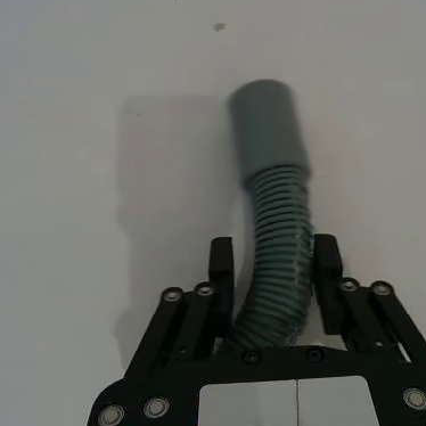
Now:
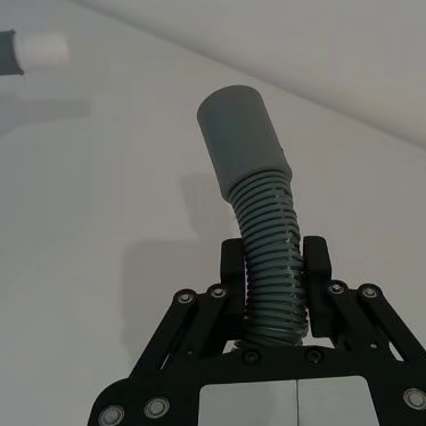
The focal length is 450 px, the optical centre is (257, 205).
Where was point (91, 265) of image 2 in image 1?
[27, 125]
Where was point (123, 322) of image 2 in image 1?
[87, 195]
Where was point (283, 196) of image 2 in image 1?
moved
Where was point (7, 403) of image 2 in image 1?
out of view
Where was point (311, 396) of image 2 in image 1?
moved
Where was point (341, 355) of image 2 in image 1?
on the gripper
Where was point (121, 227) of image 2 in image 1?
[58, 65]
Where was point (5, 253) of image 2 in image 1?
out of view
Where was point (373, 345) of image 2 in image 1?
on the gripper
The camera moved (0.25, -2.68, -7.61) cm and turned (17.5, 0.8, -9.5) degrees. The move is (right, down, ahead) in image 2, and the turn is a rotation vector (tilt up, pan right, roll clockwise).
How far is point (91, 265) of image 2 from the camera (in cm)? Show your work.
In image 1: (27, 125)
Lens distortion: small
Without the rotation = (27, 125) rotated by (-17.5, -0.8, 9.5) degrees = (29, 226)
Disparity in x = 29 - 91 = -62 px
Pixels from centre = 29 - 257 = -228 px
Depth = (focal length · move right - pixels from centre · move ahead) / disparity = (450 · 0.25 - (-228) · (-7.61)) / (-62) = (112.5 - 1735.08) / (-62) = -1622.58 / (-62) = 26.2 cm
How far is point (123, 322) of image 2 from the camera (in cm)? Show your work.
In image 1: (87, 195)
Lens distortion: small
Without the rotation = (87, 195) rotated by (-17.5, -0.8, 9.5) degrees = (67, 305)
Disparity in x = 67 - 123 = -56 px
Pixels from centre = 67 - 257 = -190 px
Depth = (focal length · move right - pixels from centre · move ahead) / disparity = (450 · 0.25 - (-190) · (-7.61)) / (-56) = (112.5 - 1445.9) / (-56) = -1333.4 / (-56) = 23.8 cm
